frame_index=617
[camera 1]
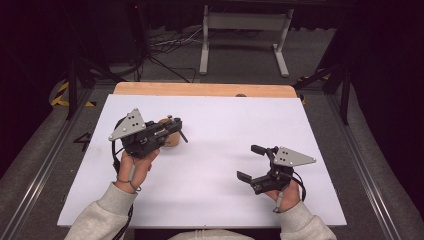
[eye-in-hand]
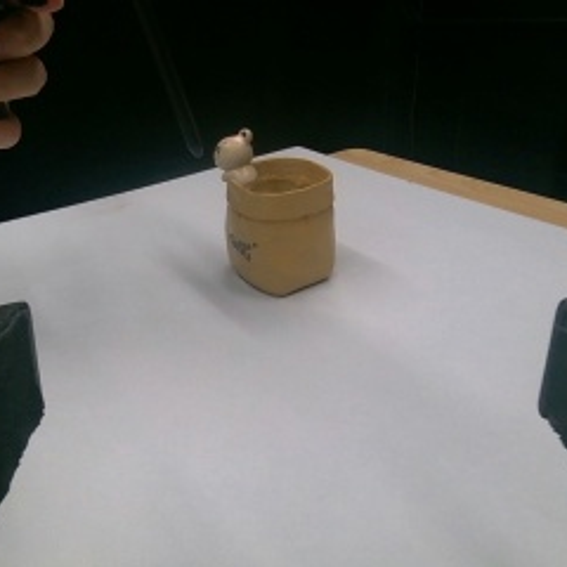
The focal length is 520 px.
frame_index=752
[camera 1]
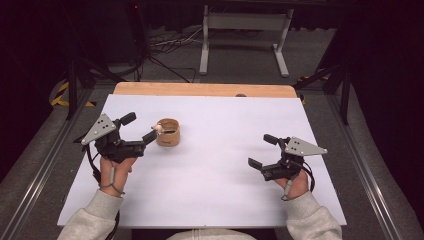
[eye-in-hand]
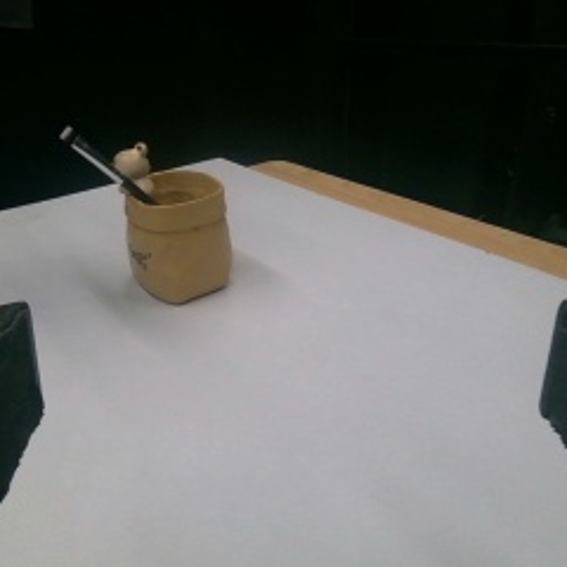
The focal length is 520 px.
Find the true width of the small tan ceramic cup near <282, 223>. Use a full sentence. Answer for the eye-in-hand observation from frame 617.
The true width of the small tan ceramic cup near <282, 223> is 7.6 centimetres.
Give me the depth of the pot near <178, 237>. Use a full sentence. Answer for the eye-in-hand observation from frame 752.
The pot near <178, 237> lies at roughly 34.8 centimetres from the camera.
